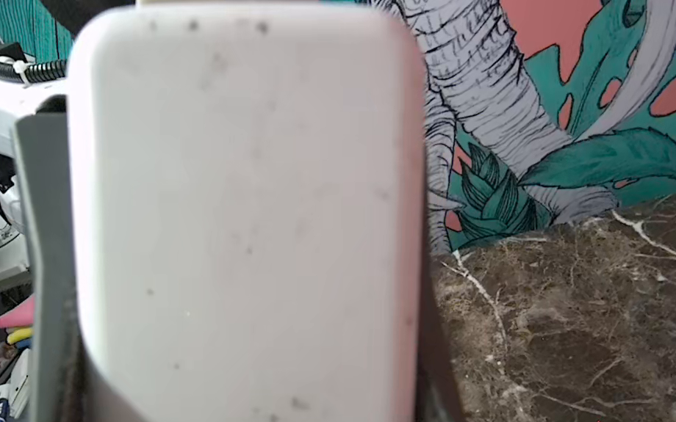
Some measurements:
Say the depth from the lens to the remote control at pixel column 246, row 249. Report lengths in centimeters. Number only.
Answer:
7.0
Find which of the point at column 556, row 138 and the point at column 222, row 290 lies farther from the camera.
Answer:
point at column 556, row 138
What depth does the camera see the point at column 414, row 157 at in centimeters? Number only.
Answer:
7.5
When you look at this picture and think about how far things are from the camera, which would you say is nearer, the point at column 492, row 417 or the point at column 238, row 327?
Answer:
point at column 238, row 327
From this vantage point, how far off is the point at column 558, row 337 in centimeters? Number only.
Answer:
47.2
